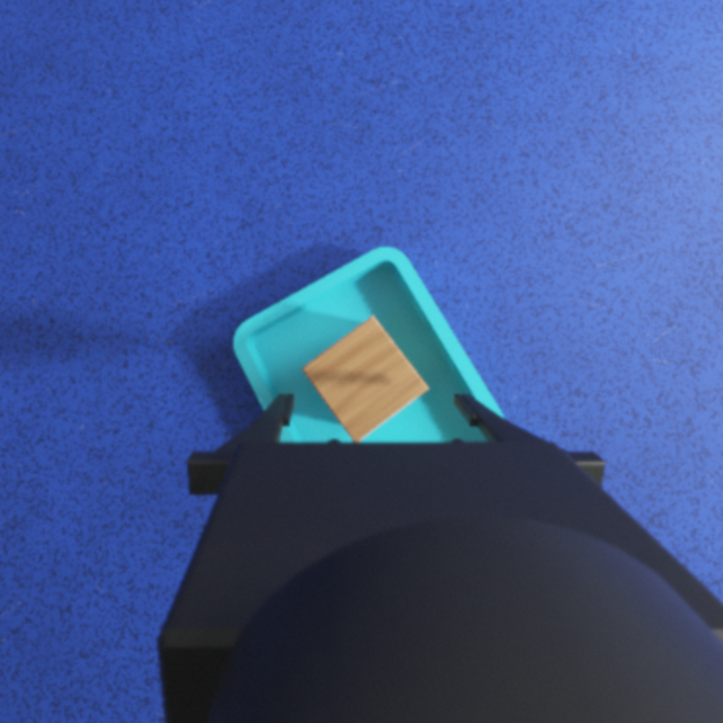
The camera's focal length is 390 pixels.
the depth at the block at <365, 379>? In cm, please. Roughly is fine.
About 18cm from the camera.
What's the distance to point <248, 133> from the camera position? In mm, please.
It's 223mm away.
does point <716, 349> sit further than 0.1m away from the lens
yes
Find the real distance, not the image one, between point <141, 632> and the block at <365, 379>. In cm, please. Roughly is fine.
My estimate is 19cm.
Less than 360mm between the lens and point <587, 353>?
yes
